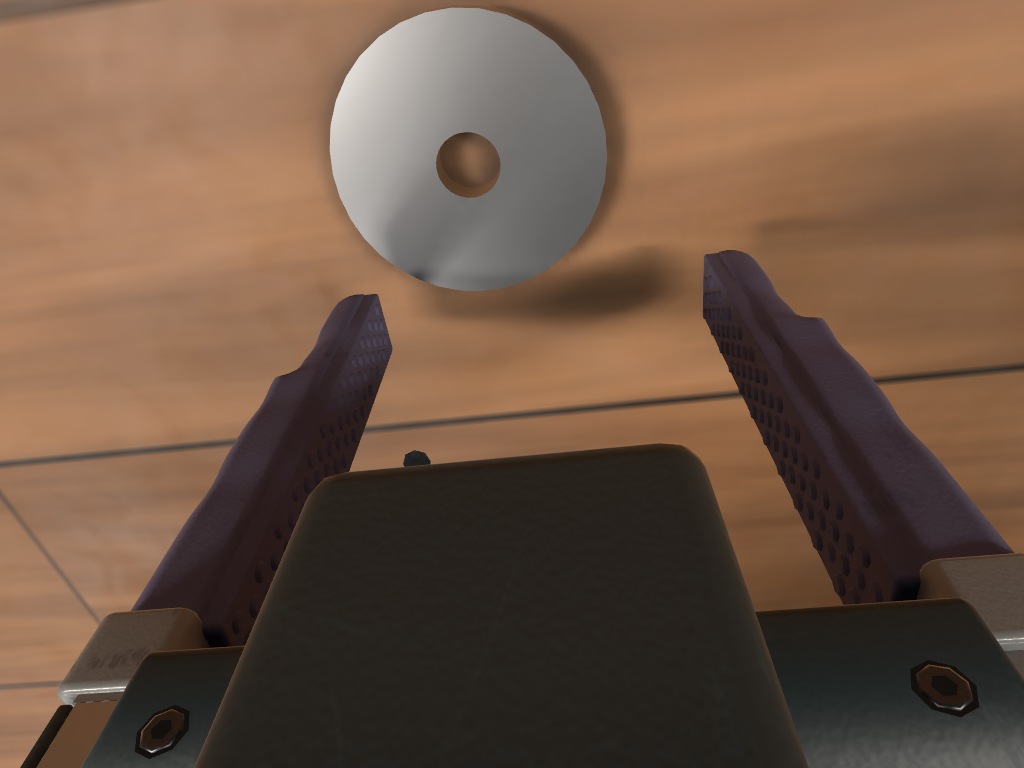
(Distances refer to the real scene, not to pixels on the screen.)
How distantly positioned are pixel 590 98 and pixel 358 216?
0.212 feet

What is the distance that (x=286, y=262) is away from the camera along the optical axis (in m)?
0.187

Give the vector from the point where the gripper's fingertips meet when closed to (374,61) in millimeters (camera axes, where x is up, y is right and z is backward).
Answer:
(53, -39, 18)

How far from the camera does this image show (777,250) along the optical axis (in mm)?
181

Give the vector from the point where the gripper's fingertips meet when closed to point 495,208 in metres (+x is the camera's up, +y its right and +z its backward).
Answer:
(0.024, -0.012, -0.001)

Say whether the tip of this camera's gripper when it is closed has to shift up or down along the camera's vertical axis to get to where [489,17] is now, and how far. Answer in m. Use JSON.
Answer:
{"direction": "up", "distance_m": 0.060}

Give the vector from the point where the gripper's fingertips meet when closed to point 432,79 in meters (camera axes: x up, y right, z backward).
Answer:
(0.050, -0.026, 0.016)

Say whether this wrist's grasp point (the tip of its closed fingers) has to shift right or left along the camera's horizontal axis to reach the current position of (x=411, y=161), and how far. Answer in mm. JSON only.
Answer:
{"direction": "left", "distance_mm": 32}

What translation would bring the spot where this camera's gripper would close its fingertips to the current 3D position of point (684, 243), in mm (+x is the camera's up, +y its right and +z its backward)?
(18, 40, -13)

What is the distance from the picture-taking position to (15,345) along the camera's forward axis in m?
0.204

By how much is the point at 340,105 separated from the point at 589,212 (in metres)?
0.065

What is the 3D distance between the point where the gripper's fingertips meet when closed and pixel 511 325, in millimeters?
30

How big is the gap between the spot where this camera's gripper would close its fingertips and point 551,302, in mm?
25

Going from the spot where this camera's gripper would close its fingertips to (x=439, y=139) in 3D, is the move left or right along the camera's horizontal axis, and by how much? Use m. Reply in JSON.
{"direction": "left", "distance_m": 0.025}

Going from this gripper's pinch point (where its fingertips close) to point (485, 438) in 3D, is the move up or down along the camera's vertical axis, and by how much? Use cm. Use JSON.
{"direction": "down", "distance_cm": 3.9}

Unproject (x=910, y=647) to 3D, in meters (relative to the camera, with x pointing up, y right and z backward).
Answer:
(-0.023, 0.034, -0.057)

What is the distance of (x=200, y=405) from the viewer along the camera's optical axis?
0.216 m

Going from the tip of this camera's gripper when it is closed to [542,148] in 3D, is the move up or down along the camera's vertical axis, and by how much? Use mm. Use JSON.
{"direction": "up", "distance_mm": 37}

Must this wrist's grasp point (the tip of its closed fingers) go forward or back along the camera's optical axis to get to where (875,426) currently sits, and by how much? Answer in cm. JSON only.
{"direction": "back", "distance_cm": 7.1}

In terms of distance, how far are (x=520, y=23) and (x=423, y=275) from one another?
6.6 cm
